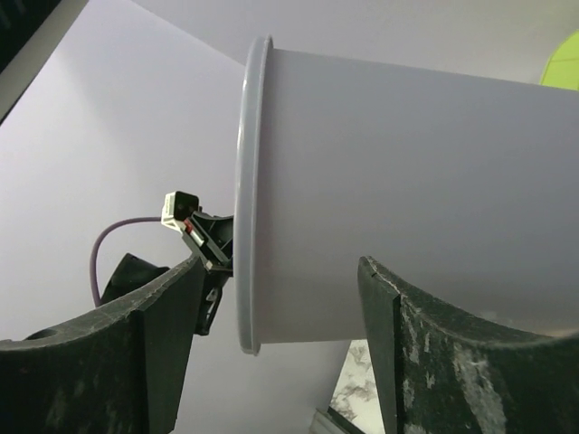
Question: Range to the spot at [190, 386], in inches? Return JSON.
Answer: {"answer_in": 30.7}

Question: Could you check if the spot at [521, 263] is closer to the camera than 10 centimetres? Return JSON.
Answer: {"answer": false}

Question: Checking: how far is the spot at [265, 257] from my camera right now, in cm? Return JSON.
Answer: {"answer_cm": 16.6}

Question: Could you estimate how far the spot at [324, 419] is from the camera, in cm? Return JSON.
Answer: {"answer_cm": 82.0}

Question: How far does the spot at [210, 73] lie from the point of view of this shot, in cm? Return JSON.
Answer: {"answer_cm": 91.4}

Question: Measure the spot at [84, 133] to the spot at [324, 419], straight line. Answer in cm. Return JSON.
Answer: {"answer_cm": 85.3}

